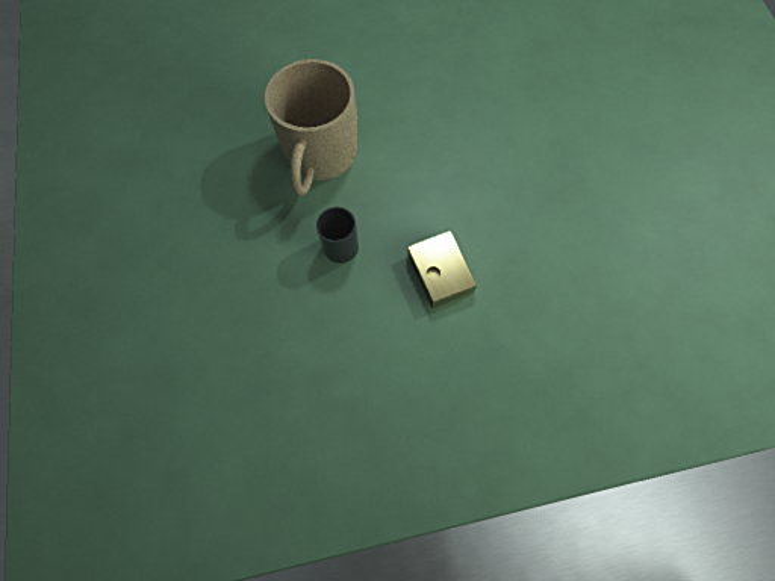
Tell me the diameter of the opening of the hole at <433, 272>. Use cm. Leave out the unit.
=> 1.4
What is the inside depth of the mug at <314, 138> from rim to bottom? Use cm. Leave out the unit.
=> 8.2
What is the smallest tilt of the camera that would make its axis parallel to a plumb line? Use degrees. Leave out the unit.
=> 21
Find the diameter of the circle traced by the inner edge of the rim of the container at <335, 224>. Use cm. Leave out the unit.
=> 3.5
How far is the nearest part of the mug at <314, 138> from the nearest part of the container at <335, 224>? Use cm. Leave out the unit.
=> 3.5
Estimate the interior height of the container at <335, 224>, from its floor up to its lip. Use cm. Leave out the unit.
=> 4.2
